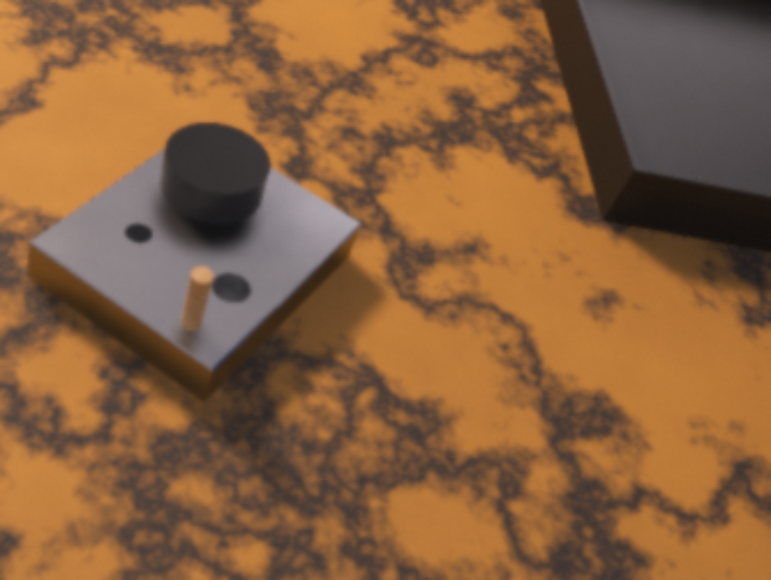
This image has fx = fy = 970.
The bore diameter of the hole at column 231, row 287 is 1.1 cm.
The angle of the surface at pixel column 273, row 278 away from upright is 90°.
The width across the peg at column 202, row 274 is 0.6 cm.
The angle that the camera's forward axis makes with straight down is 46°.
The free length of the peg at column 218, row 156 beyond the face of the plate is 1.2 cm.
